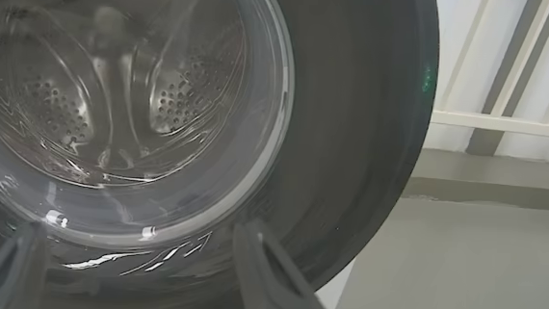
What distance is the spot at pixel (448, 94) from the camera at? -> 1.681 m or so.
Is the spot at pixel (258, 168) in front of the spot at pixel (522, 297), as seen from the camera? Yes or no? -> Yes
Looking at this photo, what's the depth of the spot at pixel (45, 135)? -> About 0.452 m.
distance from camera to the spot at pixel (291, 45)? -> 0.428 m, roughly.
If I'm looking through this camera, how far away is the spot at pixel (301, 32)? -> Somewhere near 0.423 m.
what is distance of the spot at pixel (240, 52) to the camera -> Looks like 0.448 m.
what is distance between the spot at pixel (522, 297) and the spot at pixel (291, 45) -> Roughly 1.053 m in a straight line.
